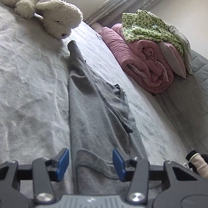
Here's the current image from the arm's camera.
<question>How far is it from pixel (118, 21) over to the white plush dog at (44, 10)?
(a) 209.4 cm (b) 115.9 cm (c) 64.2 cm</question>
<answer>(a)</answer>
<question>How far is the white plush dog at (44, 10) from where the picture was taken?
(a) 78.4 cm (b) 37.9 cm</question>
<answer>(b)</answer>
<question>Give the depth of the green patterned cloth at (148, 28) relative to the camera.
(a) 202.2 cm (b) 109.9 cm</question>
<answer>(b)</answer>
<question>50 cm: is the grey T-shirt at (92, 113) farther than that from the camera?
(a) No (b) Yes</question>
<answer>(a)</answer>
<question>I want to know how far pixel (62, 76) is from the camera.
(a) 50.9 cm (b) 30.2 cm</question>
<answer>(b)</answer>
<question>distance from camera to pixel (10, 149)?
(a) 48.1 cm (b) 24.2 cm (c) 6.1 cm (d) 12.2 cm</question>
<answer>(d)</answer>
